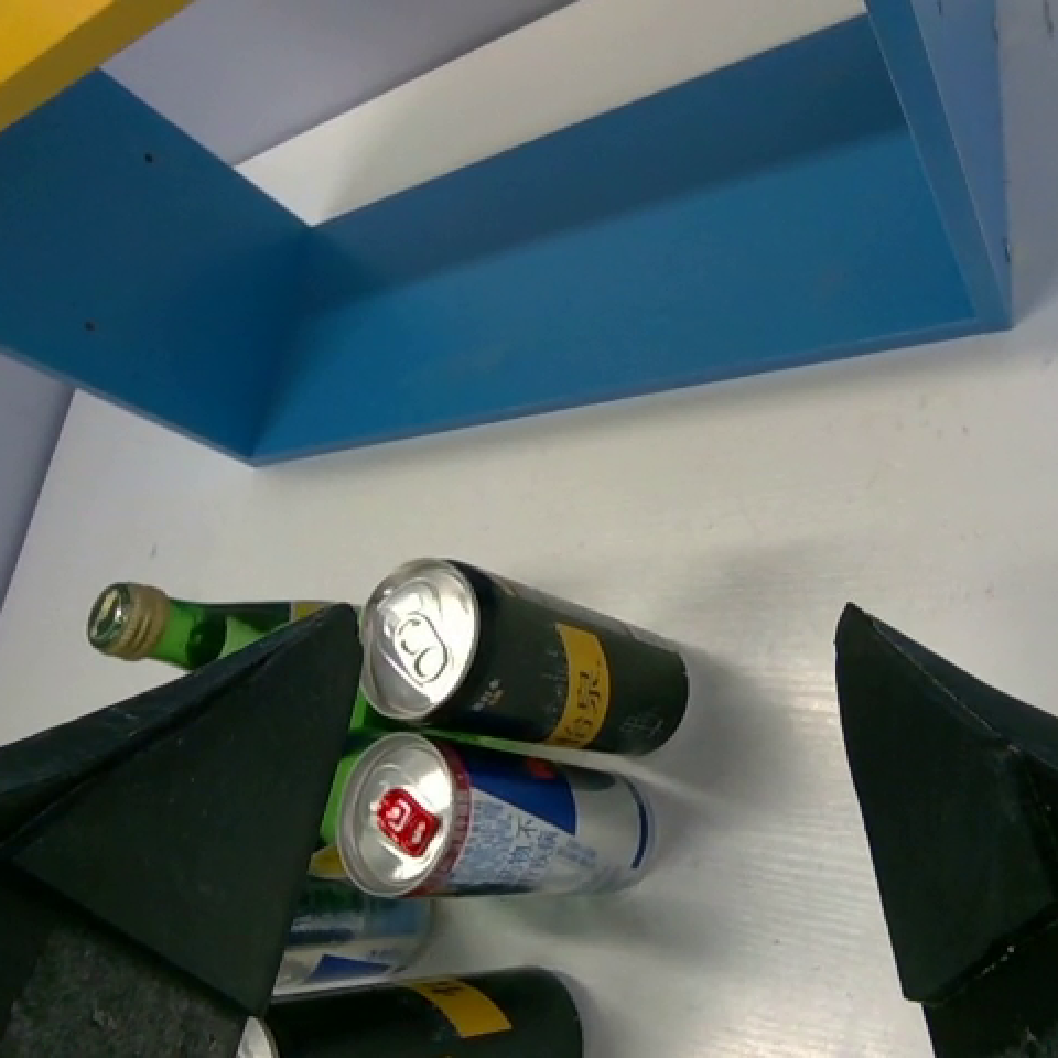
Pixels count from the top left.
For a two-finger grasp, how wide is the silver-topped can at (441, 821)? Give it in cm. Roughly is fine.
~5 centimeters
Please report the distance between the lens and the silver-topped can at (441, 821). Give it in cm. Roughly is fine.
~27 centimeters
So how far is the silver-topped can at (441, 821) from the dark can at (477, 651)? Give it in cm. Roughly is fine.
~6 centimeters
